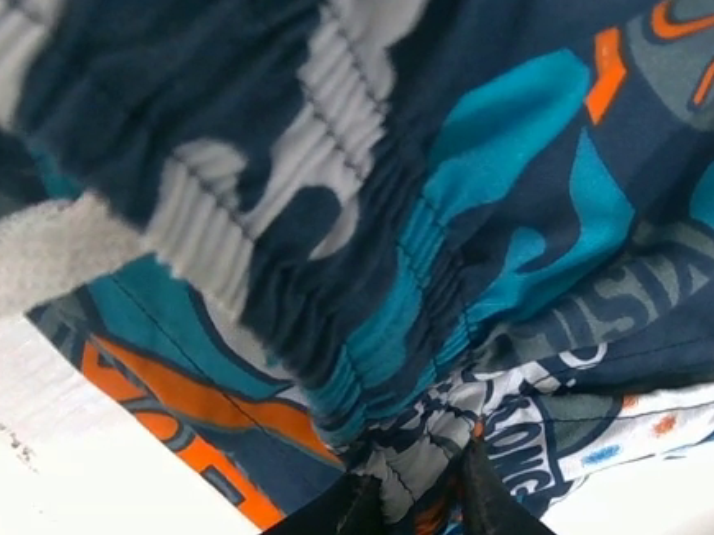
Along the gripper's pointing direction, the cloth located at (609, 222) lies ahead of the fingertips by 38 millimeters.
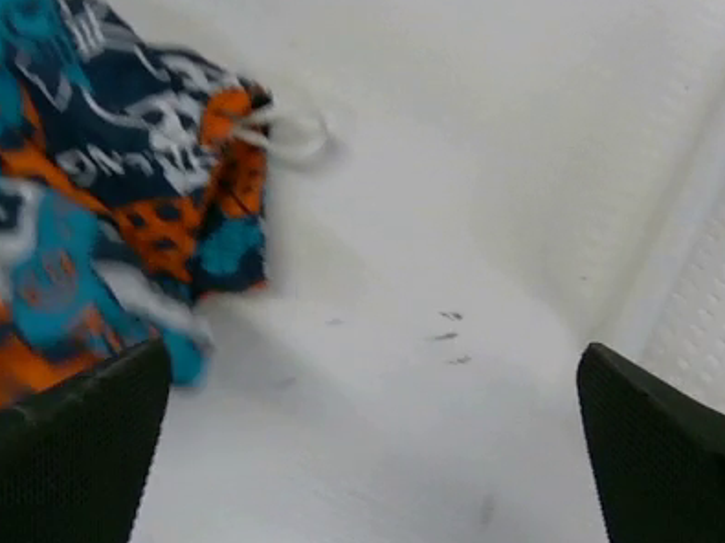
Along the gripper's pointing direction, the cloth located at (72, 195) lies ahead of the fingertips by 123 millimeters.
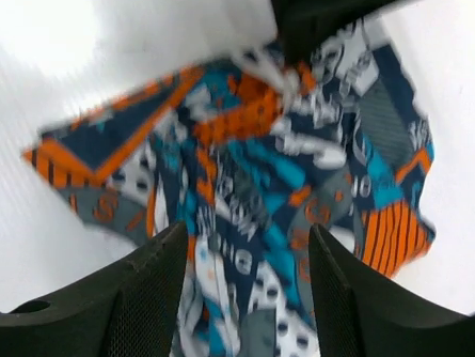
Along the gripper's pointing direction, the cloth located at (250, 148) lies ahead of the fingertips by 132 millimeters.
